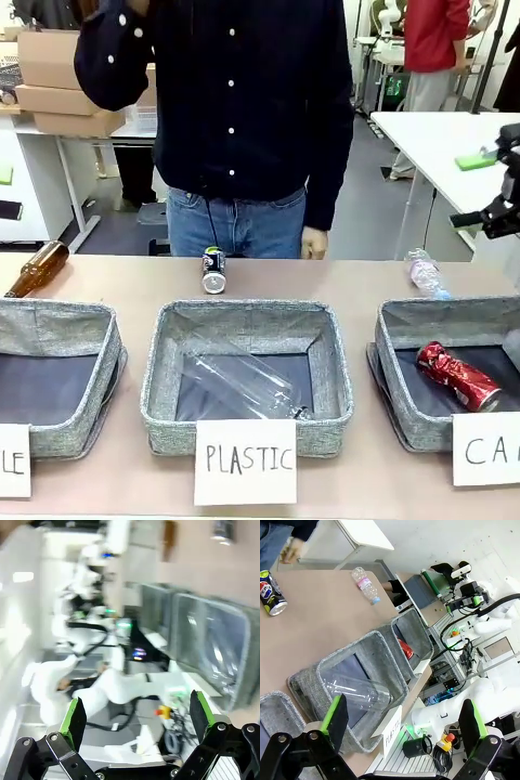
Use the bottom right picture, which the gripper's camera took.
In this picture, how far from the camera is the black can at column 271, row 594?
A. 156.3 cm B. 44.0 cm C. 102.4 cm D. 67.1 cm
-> B
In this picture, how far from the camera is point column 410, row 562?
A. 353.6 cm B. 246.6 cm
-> A
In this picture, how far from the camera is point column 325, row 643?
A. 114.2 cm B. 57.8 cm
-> B
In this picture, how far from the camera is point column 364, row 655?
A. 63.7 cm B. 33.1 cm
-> A
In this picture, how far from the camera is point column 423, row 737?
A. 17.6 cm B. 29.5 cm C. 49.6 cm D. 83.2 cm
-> D
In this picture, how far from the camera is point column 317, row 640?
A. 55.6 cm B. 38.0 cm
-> A
